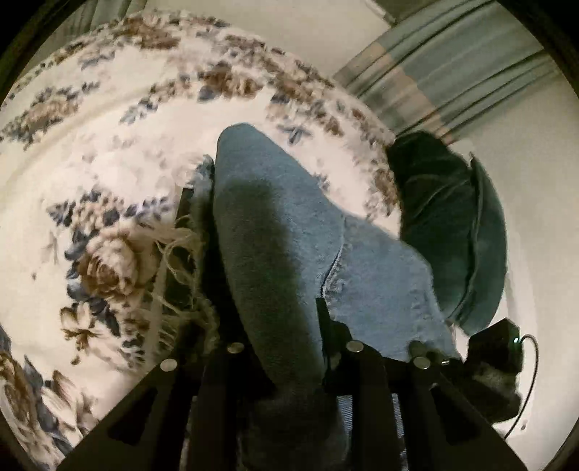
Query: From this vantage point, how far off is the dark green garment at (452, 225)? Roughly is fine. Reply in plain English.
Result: About 18 inches from the camera.
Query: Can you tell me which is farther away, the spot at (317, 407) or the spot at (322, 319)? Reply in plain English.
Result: The spot at (322, 319) is farther.
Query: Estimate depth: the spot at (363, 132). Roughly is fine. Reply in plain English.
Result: It's 25 inches away.
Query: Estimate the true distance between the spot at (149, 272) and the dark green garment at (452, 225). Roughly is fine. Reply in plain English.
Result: 25 inches or so.
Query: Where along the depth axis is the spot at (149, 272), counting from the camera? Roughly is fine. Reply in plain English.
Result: Depth: 8 inches.
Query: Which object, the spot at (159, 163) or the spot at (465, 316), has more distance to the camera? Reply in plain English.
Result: The spot at (465, 316) is the farther one.
